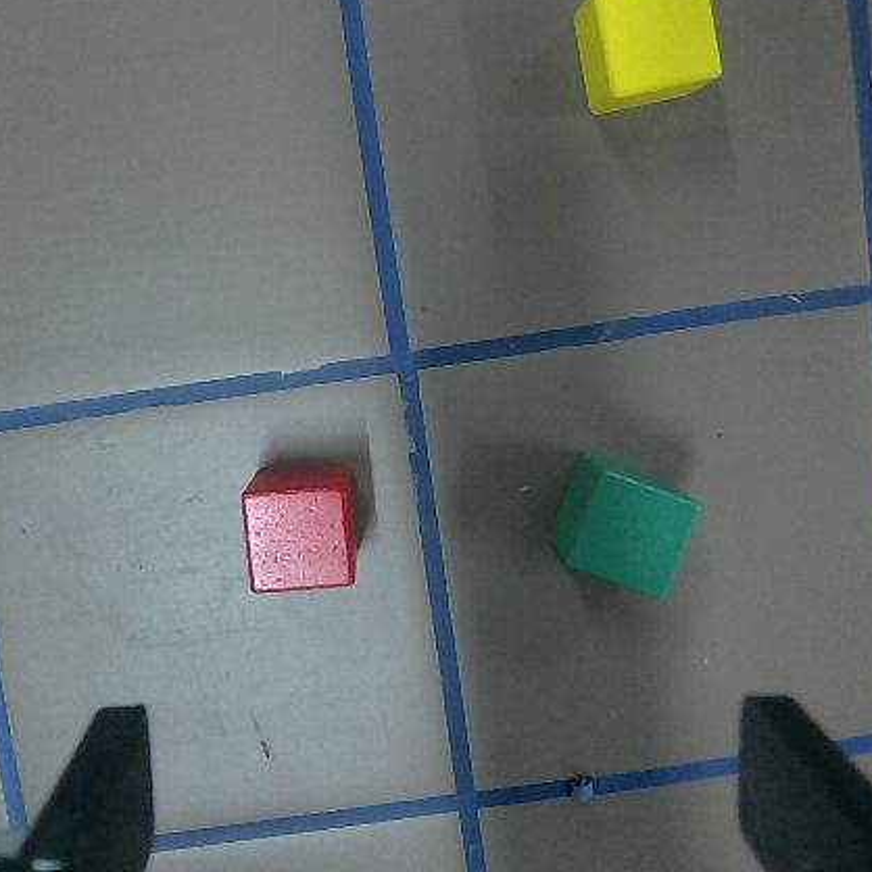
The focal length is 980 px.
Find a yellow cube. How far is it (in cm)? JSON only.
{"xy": [645, 28], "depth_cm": 41.9}
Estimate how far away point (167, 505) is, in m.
0.498
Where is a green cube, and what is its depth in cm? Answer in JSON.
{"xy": [622, 526], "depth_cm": 44.3}
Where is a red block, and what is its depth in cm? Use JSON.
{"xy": [299, 507], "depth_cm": 45.5}
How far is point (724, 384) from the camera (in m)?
0.486
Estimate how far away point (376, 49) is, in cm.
46.0
